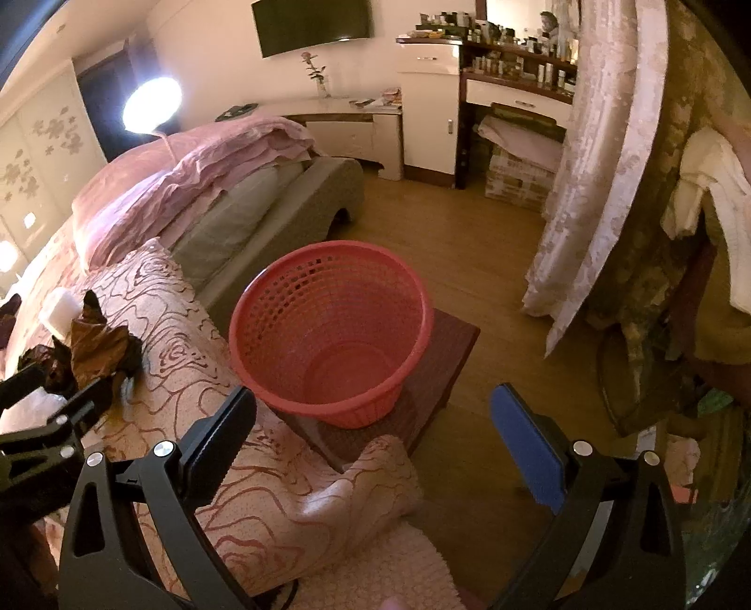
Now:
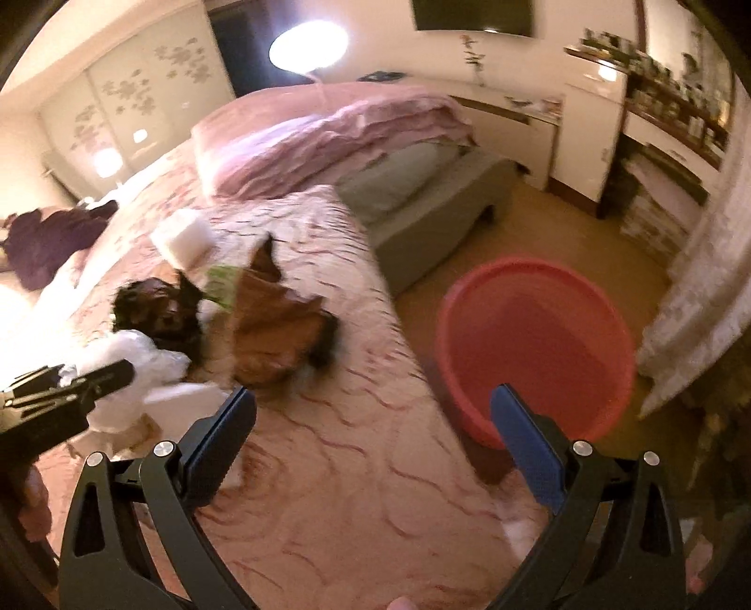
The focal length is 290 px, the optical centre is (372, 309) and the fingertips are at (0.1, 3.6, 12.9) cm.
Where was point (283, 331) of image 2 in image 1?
[102, 355]
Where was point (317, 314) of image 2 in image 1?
[124, 339]
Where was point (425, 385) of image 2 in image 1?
[195, 371]
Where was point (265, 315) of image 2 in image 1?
[89, 347]
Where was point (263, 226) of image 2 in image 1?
[108, 287]
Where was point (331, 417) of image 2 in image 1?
[143, 411]
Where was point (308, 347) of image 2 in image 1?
[116, 361]
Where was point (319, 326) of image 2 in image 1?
[125, 347]
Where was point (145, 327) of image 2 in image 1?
[43, 384]
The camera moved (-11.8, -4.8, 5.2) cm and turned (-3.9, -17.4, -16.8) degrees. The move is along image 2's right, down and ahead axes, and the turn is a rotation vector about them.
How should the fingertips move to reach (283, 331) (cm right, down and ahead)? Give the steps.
Match in image 1: (102, 355)
Lens distortion: too large to triangulate
Depth ≈ 17.3 cm
Right of the camera ≈ -5.5 cm
Down from the camera ≈ 1.4 cm
Offset = (right, down, depth) − fingertips = (-5.5, 1.4, 17.3) − (0.1, 3.6, 12.9) = (-5.6, -2.2, 4.4) cm
If I closed now, would that point be between the fingertips? no
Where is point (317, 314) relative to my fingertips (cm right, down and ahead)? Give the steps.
Match in image 1: (124, 339)
Lens distortion: too large to triangulate
Depth ≈ 19.0 cm
Right of the camera = (x − centre x) × depth ÷ focal length = (317 − 372) × 19.0 ÷ 290 = -3.6 cm
Down from the camera = (y − centre y) × depth ÷ focal length = (314 − 309) × 19.0 ÷ 290 = 0.3 cm
Offset = (right, down, depth) − fingertips = (-3.6, 0.3, 19.0) − (0.1, 3.6, 12.9) = (-3.7, -3.3, 6.1) cm
If I closed now, would that point be between the fingertips? no
